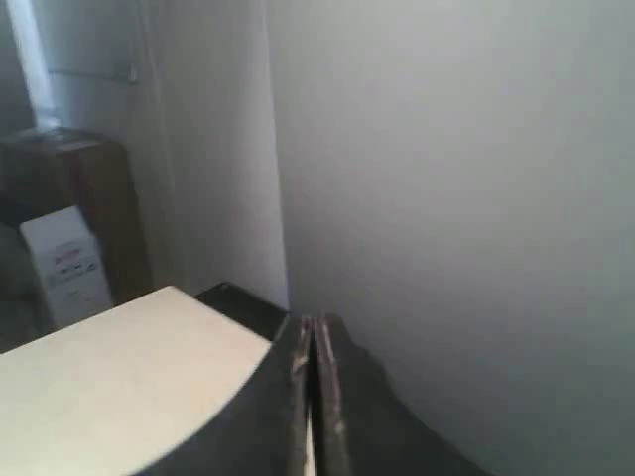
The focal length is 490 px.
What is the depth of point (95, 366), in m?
0.761
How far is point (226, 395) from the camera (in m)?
0.684
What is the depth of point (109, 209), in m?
1.243
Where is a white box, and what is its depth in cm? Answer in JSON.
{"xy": [64, 262], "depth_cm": 115.1}
